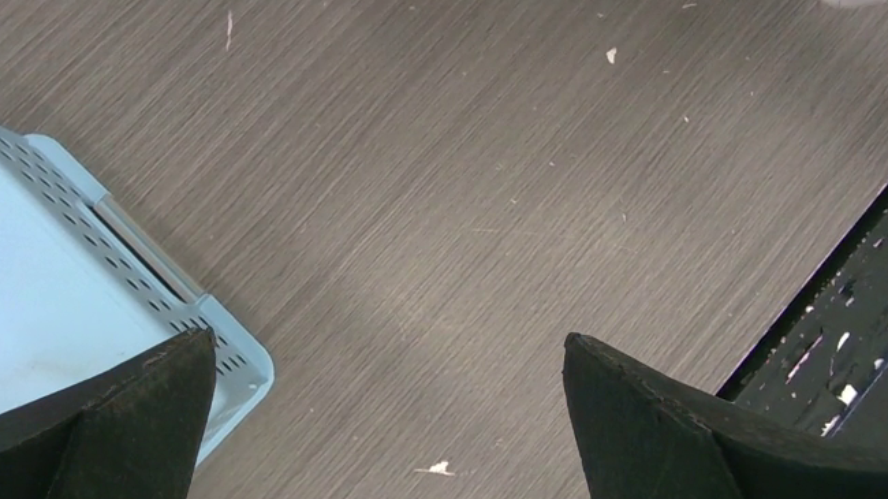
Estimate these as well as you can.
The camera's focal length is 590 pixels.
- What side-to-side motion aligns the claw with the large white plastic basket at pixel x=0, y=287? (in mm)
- Left by 172mm.
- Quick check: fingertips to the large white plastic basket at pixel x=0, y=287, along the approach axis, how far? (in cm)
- 7.8cm.
